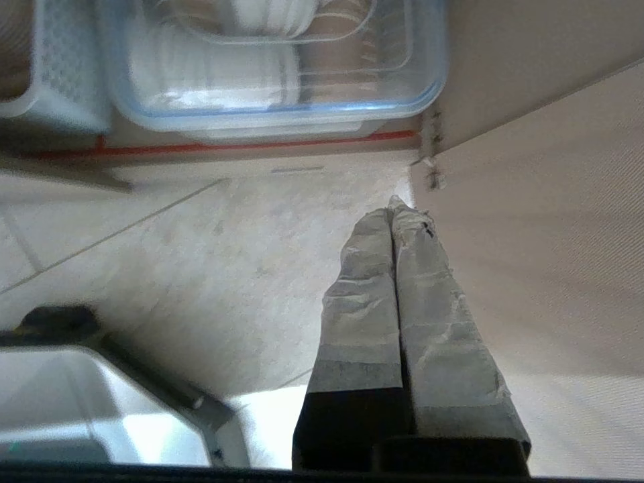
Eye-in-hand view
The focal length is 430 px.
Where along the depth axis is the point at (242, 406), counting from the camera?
Maybe 70.7cm.

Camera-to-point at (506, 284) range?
About 37.3cm.

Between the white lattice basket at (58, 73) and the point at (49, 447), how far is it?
Around 37.7cm, point to point.

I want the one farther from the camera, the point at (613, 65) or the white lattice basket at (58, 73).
My answer is the white lattice basket at (58, 73).

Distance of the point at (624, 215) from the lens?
I'd say 21.1cm.

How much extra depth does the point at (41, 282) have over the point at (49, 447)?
Close to 23.9cm.

